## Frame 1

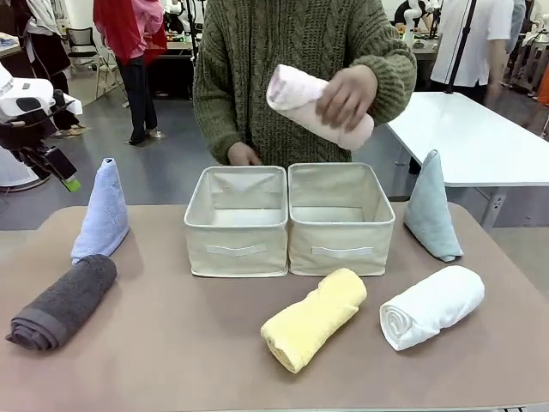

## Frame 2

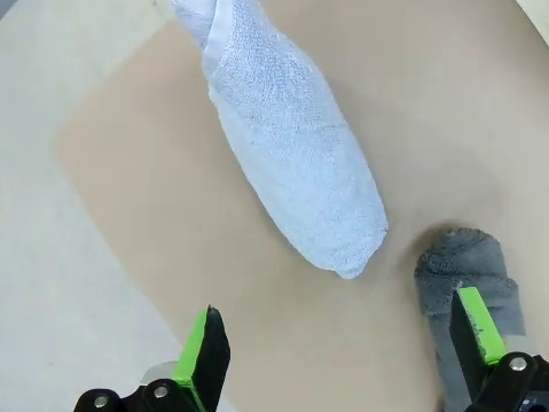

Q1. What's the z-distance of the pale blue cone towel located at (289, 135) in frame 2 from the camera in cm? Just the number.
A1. 22.3

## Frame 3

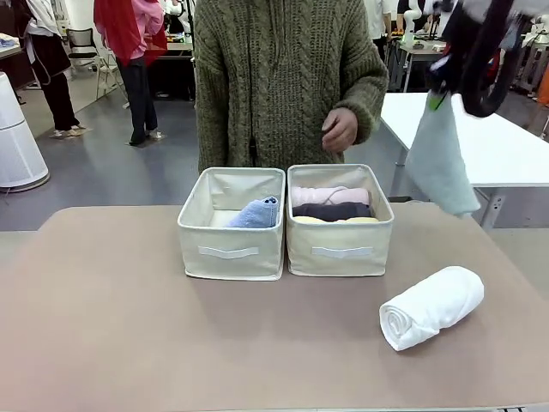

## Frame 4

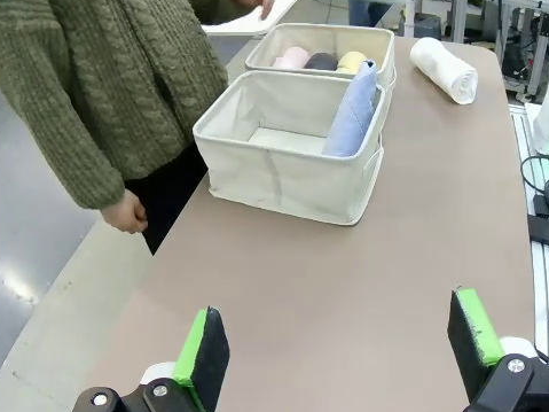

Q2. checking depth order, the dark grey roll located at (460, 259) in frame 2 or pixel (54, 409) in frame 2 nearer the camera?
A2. dark grey roll located at (460, 259) in frame 2

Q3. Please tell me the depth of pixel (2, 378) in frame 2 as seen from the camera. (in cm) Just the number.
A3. 159.3

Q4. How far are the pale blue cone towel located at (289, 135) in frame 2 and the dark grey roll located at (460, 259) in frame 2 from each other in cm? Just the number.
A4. 16.2

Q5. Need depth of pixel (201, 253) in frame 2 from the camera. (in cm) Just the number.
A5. 37.3

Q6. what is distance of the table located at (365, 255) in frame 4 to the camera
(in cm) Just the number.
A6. 62.2

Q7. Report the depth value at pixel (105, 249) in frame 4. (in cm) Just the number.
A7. 183.3

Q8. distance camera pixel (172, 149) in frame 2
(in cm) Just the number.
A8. 36.5

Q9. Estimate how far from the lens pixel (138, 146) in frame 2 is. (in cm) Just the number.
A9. 37.0

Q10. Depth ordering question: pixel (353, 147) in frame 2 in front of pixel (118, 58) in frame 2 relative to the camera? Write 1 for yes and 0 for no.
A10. 1

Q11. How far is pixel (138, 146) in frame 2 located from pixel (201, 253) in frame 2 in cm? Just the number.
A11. 11.4

